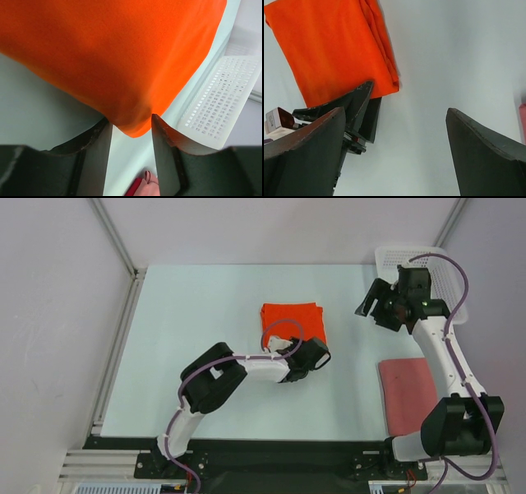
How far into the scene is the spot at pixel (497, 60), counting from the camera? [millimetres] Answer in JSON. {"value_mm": 299}
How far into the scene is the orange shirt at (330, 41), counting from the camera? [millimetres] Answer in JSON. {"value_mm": 389}
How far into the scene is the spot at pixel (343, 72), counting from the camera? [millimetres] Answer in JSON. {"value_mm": 387}
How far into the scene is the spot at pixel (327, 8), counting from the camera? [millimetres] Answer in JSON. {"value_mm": 383}
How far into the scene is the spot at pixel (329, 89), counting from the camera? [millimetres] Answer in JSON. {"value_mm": 407}
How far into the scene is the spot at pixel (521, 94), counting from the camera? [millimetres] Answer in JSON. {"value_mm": 294}
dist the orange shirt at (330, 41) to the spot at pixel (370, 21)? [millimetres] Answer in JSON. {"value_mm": 82}
